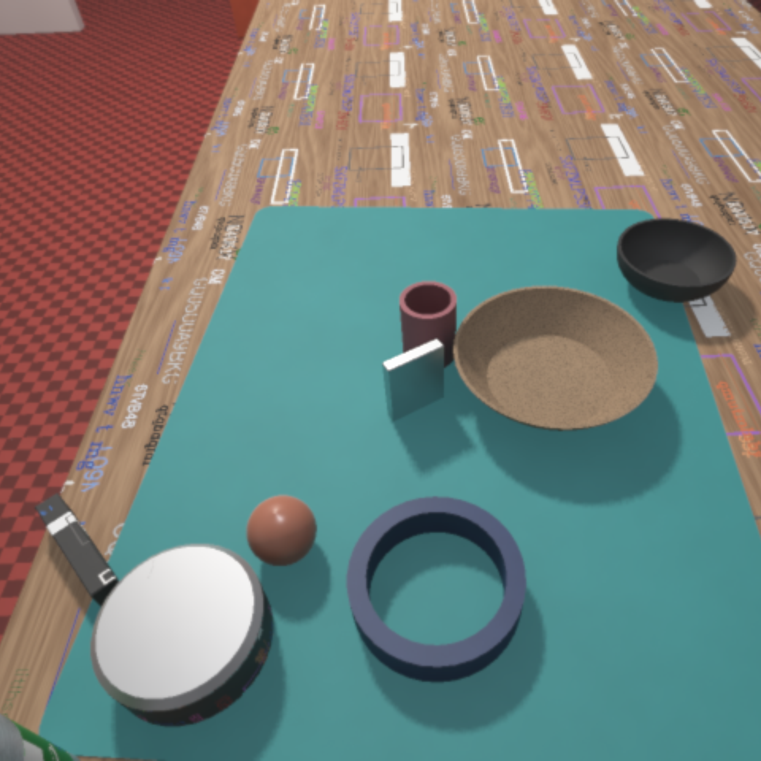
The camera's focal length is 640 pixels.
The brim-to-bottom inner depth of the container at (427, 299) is 51 millimetres.
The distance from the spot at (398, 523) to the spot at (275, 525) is 69 millimetres.
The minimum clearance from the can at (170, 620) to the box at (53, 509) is 11 millimetres.
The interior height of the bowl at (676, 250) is 30 millimetres.
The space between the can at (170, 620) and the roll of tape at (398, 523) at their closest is 43 millimetres.
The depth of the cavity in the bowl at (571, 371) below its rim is 28 millimetres.
